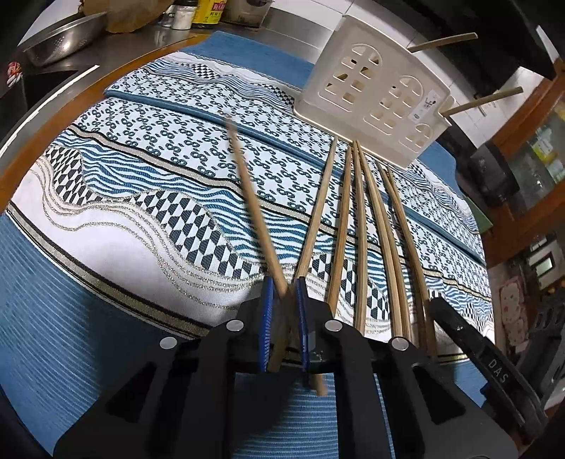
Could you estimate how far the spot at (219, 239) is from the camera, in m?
approximately 0.132 meters
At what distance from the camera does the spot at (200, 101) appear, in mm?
approximately 185 millimeters
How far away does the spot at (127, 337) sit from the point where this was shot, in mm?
approximately 83 millimeters
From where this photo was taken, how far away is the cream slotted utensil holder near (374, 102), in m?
approximately 0.204 meters
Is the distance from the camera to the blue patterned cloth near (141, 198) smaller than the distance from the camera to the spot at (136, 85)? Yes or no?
yes
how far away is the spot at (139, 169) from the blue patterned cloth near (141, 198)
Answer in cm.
approximately 2.7 centimeters
